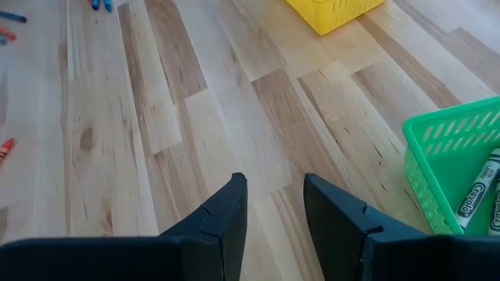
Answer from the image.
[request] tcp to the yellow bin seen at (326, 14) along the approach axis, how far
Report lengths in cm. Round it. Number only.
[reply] 17
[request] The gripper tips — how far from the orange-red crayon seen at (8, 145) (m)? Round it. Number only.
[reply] 0.37
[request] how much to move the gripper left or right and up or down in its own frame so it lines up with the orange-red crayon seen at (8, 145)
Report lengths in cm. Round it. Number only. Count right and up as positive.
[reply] (-31, -6)
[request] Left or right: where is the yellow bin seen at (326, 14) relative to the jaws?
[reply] right
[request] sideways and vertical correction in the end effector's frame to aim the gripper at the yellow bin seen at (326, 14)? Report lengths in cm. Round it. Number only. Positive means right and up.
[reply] (6, 8)
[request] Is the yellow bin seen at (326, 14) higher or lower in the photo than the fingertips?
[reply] higher
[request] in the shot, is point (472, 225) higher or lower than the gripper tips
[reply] lower
